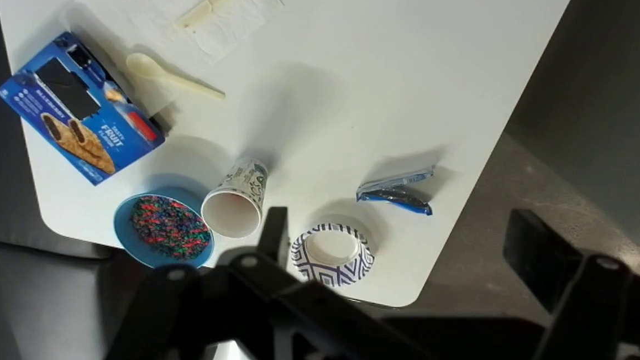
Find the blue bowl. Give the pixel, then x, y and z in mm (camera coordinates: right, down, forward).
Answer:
[124, 223], at (-345, 76, 713)

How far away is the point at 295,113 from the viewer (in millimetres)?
630

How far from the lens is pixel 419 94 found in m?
0.596

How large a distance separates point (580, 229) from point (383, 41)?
1.489 m

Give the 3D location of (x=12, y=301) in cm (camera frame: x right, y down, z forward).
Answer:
(-101.9, 40.3, 134.1)

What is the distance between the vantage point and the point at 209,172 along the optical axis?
2.306 feet

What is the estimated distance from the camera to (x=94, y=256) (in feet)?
4.064

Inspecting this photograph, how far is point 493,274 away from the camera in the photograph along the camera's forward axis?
5.892 feet

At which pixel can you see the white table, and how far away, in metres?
(404,90), 0.594 metres

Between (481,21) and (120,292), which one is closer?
(481,21)

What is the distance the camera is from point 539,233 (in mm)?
136

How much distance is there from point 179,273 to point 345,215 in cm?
62.8

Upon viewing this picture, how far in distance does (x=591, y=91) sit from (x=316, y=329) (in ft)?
2.511

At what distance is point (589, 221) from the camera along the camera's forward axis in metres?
1.605

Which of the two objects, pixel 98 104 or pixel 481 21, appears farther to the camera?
pixel 98 104

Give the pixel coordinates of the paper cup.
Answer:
(246,179)

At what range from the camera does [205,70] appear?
60.4 centimetres

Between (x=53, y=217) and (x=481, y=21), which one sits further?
(x=53, y=217)

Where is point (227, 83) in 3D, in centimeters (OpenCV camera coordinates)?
(-14.0, -14.6, 61.4)

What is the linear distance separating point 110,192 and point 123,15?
0.328 metres
